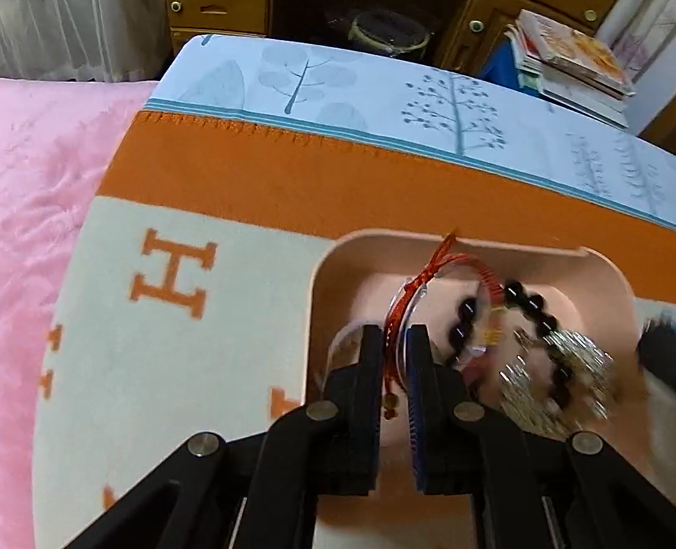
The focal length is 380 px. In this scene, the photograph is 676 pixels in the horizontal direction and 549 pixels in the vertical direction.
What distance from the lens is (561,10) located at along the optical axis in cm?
63.3

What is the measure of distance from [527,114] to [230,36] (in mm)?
276

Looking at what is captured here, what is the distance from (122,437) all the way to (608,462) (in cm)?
20.3

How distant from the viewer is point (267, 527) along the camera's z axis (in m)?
0.050

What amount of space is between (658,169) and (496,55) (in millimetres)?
580

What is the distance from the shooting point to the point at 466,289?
206 mm

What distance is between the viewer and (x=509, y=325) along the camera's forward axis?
7.93 inches

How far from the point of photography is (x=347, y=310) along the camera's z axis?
18.9 centimetres

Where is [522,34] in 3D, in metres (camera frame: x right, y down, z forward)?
(0.356, -0.475, 0.578)

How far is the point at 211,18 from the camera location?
2.828ft

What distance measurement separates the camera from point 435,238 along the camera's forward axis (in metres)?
0.171

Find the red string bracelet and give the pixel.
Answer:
(397, 320)

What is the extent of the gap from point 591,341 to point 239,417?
0.641 ft

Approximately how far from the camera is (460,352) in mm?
185

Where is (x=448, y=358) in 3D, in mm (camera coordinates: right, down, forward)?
(55, 43, 185)

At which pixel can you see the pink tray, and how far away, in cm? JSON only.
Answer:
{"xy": [322, 292], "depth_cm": 16.4}

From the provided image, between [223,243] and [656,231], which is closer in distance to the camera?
[223,243]

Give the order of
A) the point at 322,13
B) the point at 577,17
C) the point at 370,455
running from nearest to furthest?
the point at 370,455
the point at 577,17
the point at 322,13

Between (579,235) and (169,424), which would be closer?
(169,424)
